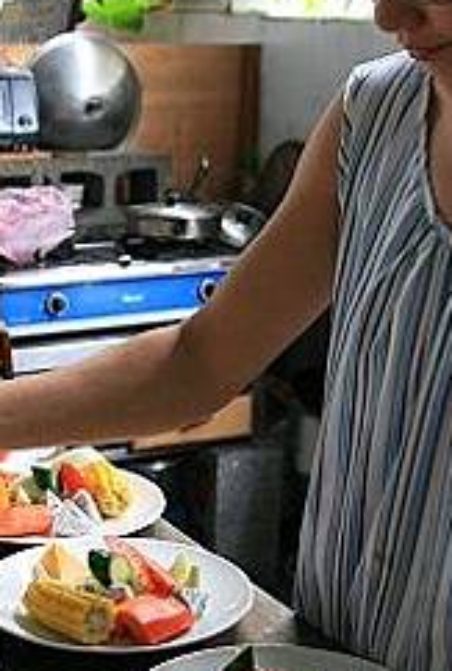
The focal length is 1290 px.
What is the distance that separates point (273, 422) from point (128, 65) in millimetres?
947

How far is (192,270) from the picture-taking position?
9.68 feet

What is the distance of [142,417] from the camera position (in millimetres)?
1328

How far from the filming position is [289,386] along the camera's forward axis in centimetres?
306

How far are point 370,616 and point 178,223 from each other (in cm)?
198

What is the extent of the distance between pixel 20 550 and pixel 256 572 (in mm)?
1865

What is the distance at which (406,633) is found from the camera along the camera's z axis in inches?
43.8

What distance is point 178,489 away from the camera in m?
3.05

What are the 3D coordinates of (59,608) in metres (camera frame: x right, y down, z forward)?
(-0.14, 0.23, 1.11)

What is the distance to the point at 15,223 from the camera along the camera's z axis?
2830mm

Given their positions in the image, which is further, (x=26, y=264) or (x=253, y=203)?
(x=253, y=203)

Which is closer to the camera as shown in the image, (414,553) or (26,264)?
(414,553)

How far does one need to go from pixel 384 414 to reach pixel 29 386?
1.21 feet

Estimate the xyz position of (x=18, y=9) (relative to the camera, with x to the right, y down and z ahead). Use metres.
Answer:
(-0.60, -0.95, 3.71)

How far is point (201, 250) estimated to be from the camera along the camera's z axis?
3.06 meters

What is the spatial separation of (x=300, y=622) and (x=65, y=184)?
6.72ft

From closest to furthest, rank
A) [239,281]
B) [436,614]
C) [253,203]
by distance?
[436,614] < [239,281] < [253,203]

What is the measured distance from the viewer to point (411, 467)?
1.12 meters

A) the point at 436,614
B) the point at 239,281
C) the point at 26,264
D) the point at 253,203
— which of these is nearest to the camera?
the point at 436,614

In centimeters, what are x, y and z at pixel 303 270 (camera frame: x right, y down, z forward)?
(8, -6, 129)

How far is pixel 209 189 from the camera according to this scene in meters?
3.50

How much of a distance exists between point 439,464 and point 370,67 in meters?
0.40

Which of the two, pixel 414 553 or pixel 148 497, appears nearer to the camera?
pixel 414 553
